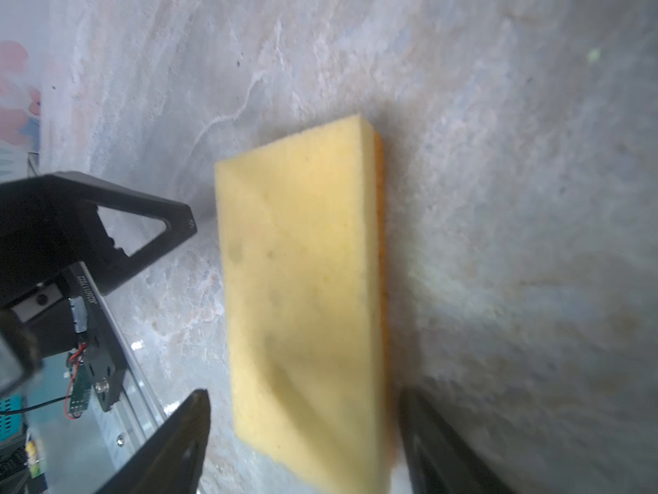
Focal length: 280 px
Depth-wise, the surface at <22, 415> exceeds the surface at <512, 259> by 0.466 m.
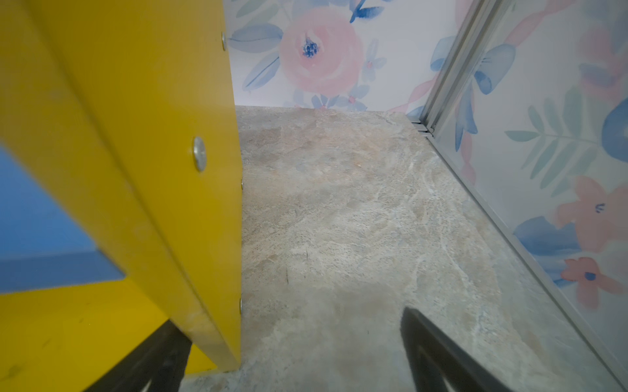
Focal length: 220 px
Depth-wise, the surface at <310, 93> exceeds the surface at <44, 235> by 0.373 m.
